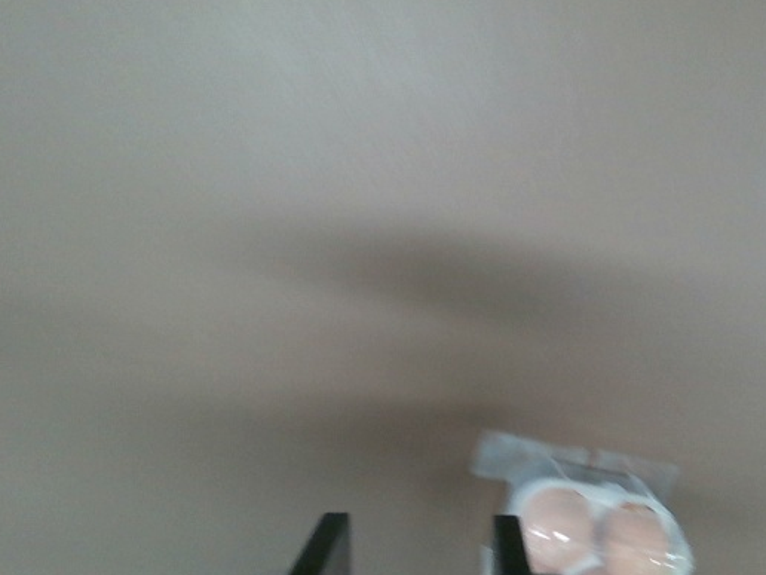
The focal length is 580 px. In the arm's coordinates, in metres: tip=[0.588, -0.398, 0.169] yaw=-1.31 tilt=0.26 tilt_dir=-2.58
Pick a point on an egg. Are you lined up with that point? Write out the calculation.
Egg: at (555, 514)
Spot straight below the gripper: (413, 335)
Gap right in the image ≈ 0.077 m
Gap up in the image ≈ -0.098 m
Image right, in the arm's axes = (cos(yaw), sin(yaw)) = (cos(-1.31), sin(-1.31)) = (0.258, -0.966)
Image up, in the arm's axes = (-sin(yaw), cos(yaw)) = (0.966, 0.258)
Move = gap right × image right + gap up × image up = 0.077 × (0.258, -0.966) + (-0.098) × (0.966, 0.258) = (-0.075, -0.100) m
Target = tip + move = (0.588, -0.398) + (-0.075, -0.100) = (0.513, -0.498) m
Length of the move = √((-0.075)² + (-0.100)²) = 0.125 m
Lined up (within 0.02 m)? 0.125 ≥ 0.02, so no
